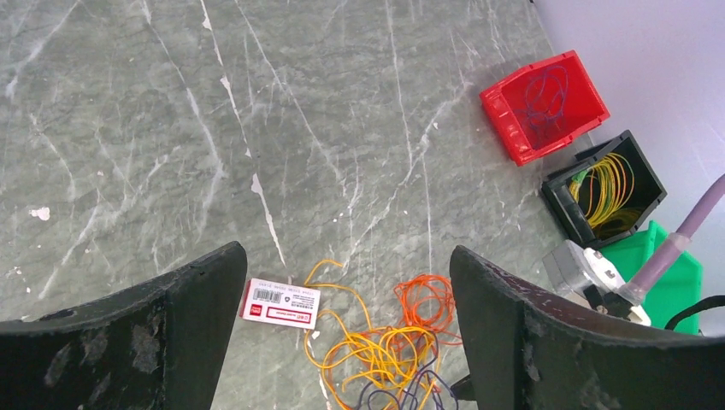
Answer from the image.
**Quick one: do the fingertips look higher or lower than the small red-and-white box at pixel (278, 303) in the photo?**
higher

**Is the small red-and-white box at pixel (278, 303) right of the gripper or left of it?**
left

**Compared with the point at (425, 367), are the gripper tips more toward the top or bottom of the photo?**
top

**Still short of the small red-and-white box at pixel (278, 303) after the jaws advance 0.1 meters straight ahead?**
no

